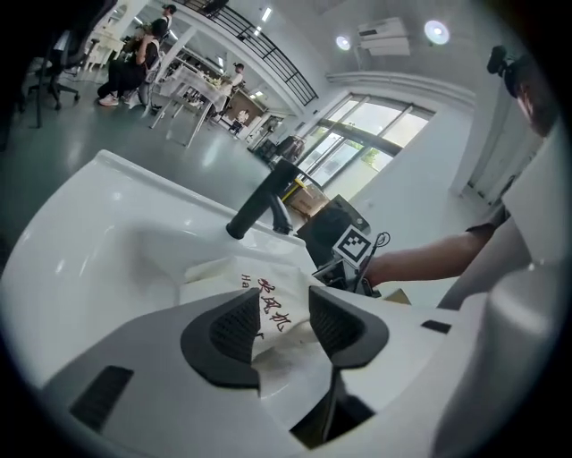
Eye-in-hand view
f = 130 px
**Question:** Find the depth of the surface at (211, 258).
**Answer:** Roughly 0.20 m from the viewpoint.

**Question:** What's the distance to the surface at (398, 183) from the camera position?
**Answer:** Approximately 1.86 m.

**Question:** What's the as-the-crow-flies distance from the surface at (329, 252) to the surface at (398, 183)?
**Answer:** Roughly 1.78 m.

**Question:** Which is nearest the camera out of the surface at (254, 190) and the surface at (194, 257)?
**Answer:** It looks like the surface at (194, 257) is nearer.

